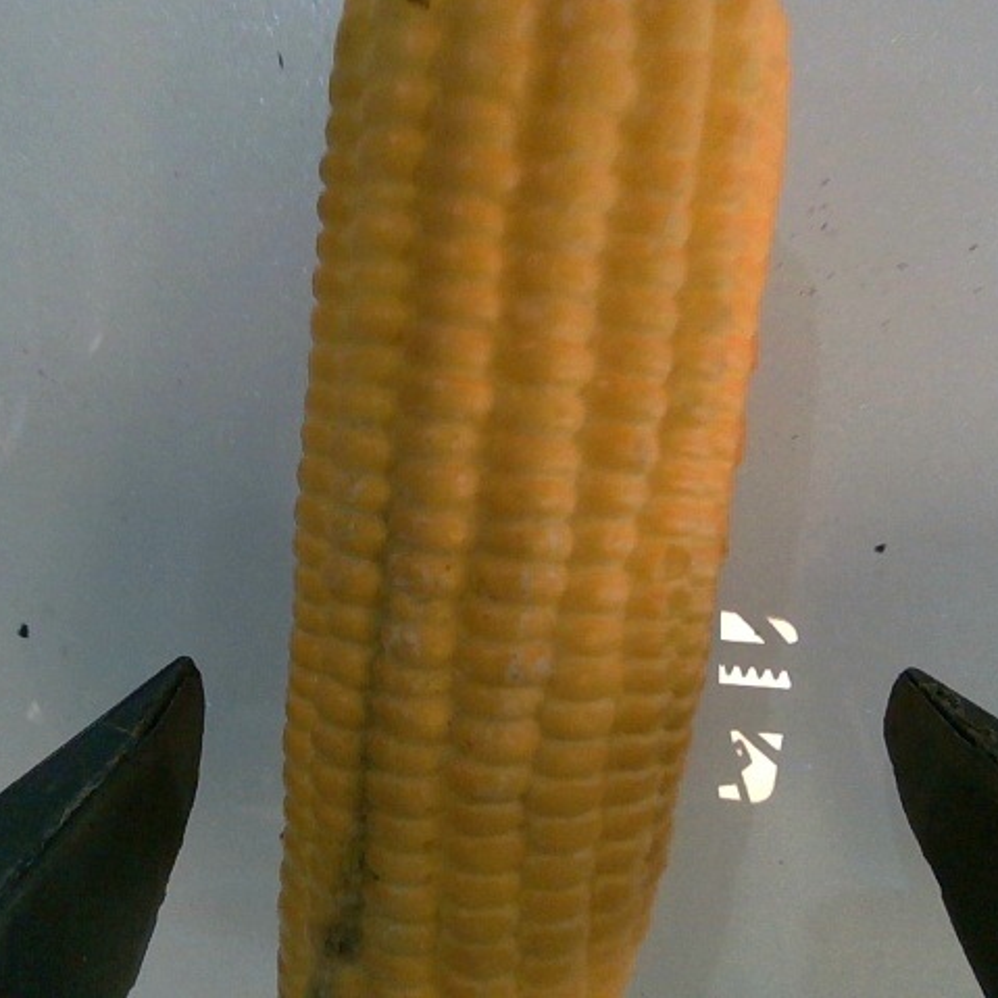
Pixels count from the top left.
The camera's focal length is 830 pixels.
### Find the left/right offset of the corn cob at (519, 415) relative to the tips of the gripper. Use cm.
left: 0.4

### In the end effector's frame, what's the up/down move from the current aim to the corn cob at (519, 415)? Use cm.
up: 4.0

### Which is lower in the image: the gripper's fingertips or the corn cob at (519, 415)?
the gripper's fingertips

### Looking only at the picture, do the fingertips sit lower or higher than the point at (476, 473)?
lower

